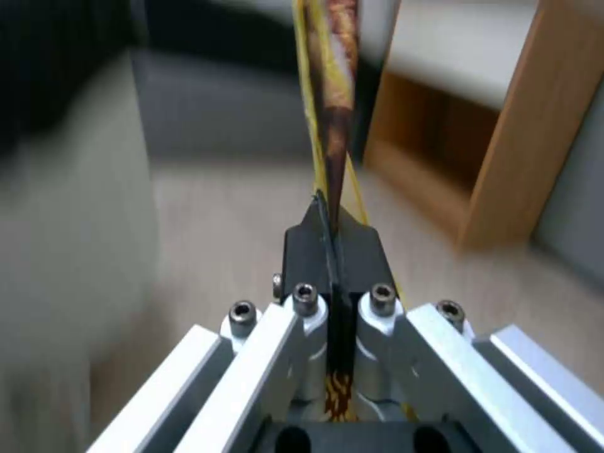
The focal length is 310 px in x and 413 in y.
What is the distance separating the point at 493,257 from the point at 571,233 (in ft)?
0.74

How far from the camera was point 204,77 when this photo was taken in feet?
2.42

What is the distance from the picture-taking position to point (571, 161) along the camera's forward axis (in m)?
0.78

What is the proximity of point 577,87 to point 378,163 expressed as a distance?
493 mm

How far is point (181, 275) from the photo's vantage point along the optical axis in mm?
471

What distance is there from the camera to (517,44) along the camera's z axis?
59.3 centimetres

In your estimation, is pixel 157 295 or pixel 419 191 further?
pixel 419 191

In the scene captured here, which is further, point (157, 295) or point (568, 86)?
point (568, 86)

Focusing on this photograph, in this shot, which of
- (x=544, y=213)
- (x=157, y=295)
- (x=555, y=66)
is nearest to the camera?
(x=157, y=295)

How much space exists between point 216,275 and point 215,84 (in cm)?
42.2

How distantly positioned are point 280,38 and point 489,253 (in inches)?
26.61

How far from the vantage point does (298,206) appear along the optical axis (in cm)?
75.3

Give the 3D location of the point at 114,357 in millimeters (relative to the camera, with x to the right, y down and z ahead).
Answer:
(-216, 112, 349)

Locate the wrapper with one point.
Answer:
[331, 95]

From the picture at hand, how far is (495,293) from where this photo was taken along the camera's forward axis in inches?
24.87

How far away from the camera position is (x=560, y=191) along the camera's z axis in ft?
2.62

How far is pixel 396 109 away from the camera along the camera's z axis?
0.98 meters

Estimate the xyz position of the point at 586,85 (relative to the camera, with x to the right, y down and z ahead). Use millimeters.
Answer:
(658, -246, 701)
